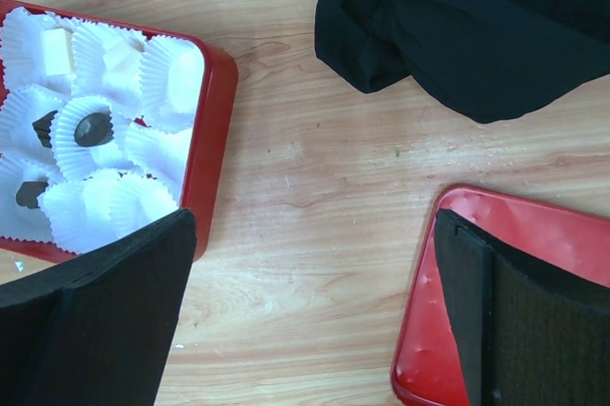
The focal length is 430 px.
Prompt: If the image were flipped top to bottom before planning, on which side, left or right, would the black cloth @ x=499, y=10 appear?
Response: right

Prompt: Which half of a non-mirrored copy of this photo contains the black cloth @ x=499, y=10, left or right?
Response: right

